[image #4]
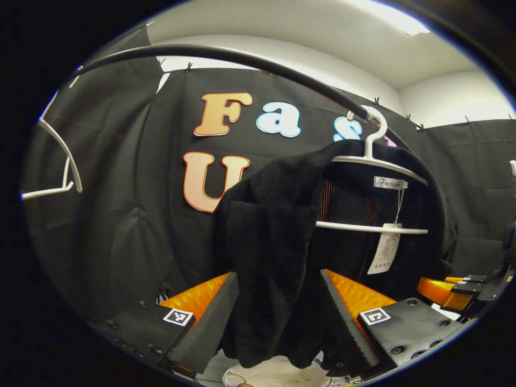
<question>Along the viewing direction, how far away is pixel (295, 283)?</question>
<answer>The camera is 17.8 cm from pixel (295, 283).</answer>
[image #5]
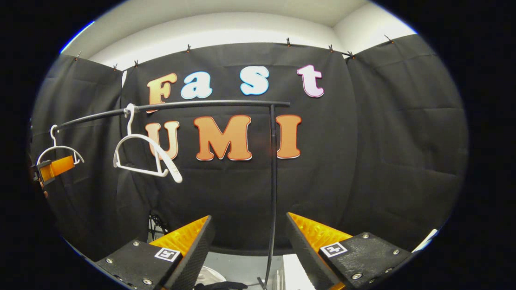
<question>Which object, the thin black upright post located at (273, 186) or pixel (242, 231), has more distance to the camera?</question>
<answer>Pixel (242, 231) is further away.</answer>
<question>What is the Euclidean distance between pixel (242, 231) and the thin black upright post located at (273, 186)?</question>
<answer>Approximately 86.5 cm.</answer>
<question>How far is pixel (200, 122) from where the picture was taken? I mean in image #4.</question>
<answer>78.8 cm.</answer>
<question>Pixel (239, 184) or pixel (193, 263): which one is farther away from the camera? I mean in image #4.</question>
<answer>The farther one is pixel (193, 263).</answer>
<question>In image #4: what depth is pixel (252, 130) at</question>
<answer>Maybe 79.9 cm.</answer>
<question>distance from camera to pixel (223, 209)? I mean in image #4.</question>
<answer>Somewhere near 22.8 cm.</answer>
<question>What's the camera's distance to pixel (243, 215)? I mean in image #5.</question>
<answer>Pixel (243, 215) sits about 98.1 cm away.</answer>
